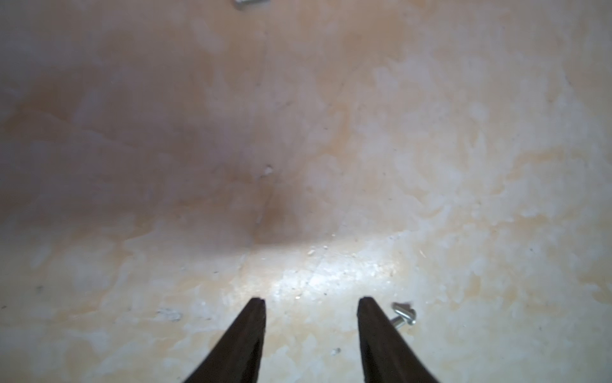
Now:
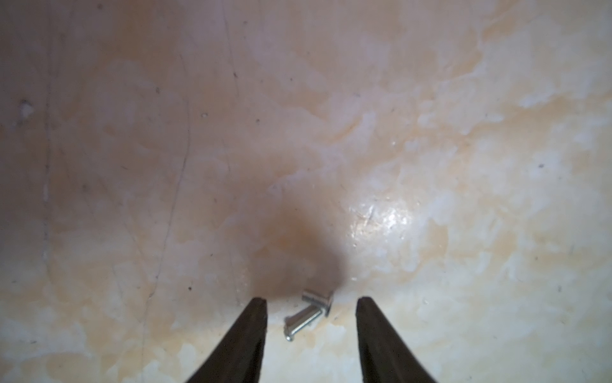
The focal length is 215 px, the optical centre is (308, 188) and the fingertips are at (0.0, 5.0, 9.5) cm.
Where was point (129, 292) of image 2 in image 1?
[286, 291]
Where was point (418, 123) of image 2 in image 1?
[471, 215]
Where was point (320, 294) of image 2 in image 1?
[406, 310]
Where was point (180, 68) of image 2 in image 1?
[357, 165]
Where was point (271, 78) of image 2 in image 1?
[402, 179]
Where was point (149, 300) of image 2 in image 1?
[297, 298]
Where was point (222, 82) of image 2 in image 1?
[376, 176]
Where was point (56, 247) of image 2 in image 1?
[252, 253]
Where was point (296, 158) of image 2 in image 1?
[405, 223]
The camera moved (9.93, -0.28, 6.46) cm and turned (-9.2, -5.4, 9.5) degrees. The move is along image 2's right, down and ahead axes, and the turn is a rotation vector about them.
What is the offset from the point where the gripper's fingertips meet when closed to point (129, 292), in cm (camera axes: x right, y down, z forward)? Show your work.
Match in image 1: (286, 291)
Lens distortion: small
With the camera's turn undone = (286, 291) rotated by (9.2, 5.4, -9.5) degrees = (320, 252)
Shift in x = 320 - 129 = 191 px
Pixels from centre = 320 - 308 = 12 px
Depth = (focal length × move right - pixels from centre × move ahead) / shift = (215 × 9.93 - 12 × 6.46) / 191 = (2134.95 - 77.52) / 191 = 2057.43 / 191 = 10.8 cm
Right of the camera ≈ -9.1 cm
Down from the camera ≈ 4.8 cm
From the fingertips = (right, down, depth) - fingertips = (-9.1, 4.8, 10.8) - (0.0, 5.0, 9.5) = (-9.1, -0.2, 1.3) cm
Is that point where the fingertips would close? no
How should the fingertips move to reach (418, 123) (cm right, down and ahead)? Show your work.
Match in image 1: (471, 215)
Lens distortion: small
With the camera's turn undone = (471, 215) rotated by (9.2, 5.4, -9.5) degrees = (505, 150)
Shift in x = 505 - 418 = 87 px
Pixels from centre = 505 - 308 = 197 px
Depth = (focal length × move right - pixels from centre × move ahead) / shift = (215 × 9.93 - 197 × 6.46) / 87 = (2134.95 - 1272.62) / 87 = 862.33 / 87 = 9.9 cm
Right of the camera ≈ 5.0 cm
Down from the camera ≈ -2.8 cm
From the fingertips = (right, down, depth) - fingertips = (5.0, -2.8, 9.9) - (0.0, 5.0, 9.5) = (5.0, -7.8, 0.4) cm
Is that point where the fingertips would close? no
